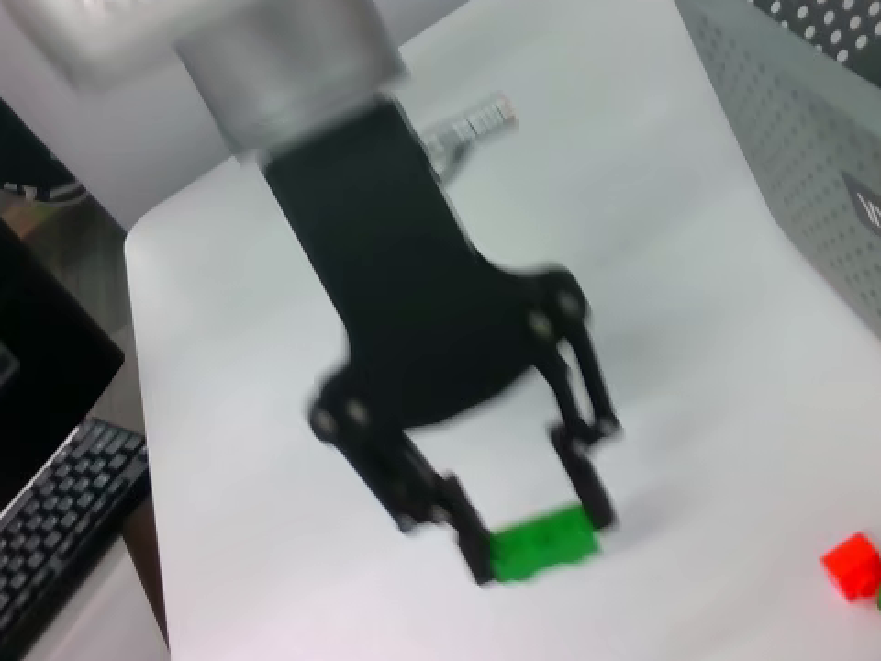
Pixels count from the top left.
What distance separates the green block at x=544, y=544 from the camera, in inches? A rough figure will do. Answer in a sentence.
The green block at x=544, y=544 has a depth from the camera of 15 inches.

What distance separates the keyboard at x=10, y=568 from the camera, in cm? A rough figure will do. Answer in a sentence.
Looking through the camera, the keyboard at x=10, y=568 is about 85 centimeters away.

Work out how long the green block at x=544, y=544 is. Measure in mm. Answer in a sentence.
From one end to the other, the green block at x=544, y=544 is roughly 36 millimeters.

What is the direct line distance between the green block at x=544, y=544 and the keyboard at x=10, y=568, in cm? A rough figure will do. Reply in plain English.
Straight-line distance, the green block at x=544, y=544 to the keyboard at x=10, y=568: 61 centimeters.

